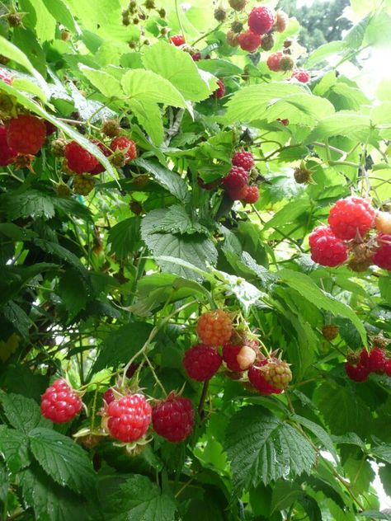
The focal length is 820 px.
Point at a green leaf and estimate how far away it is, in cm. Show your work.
Location: (264, 448)
Endpoints: (225, 436), (313, 463)
Size in pixels = √((313 − 225)² + (463 − 436)²) = 92 px
Real size ≈ 4.4 cm
Distance from the camera = focal length × real size / size in pixels = 820 × 4.4 / 92 = 39.2 cm
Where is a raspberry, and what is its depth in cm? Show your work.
Location: (173, 418)
Endpoints: (171, 442), (174, 393)
Size in pixels = √((174 − 171)² + (442 − 393)²) = 49 px
Real size ≈ 2.2 cm
Distance from the camera = focal length × real size / size in pixels = 820 × 2.2 / 49 = 36.8 cm
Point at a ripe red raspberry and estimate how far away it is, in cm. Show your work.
Location: (129, 417)
Endpoints: (118, 438), (141, 394)
Size in pixels = √((141 − 118)² + (438 − 394)²) = 50 px
Real size ≈ 2.1 cm
Distance from the camera = focal length × real size / size in pixels = 820 × 2.1 / 50 = 34.4 cm
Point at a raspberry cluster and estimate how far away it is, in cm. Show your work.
Location: (352, 237)
Endpoints: (309, 242), (390, 233)
Size in pixels = √((390 − 309)² + (242 − 233)²) = 81 px
Real size ≈ 3.7 cm
Distance from the camera = focal length × real size / size in pixels = 820 × 3.7 / 81 = 37.5 cm
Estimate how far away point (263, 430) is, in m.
0.40
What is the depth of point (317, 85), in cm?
50.2
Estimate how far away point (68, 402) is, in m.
0.35
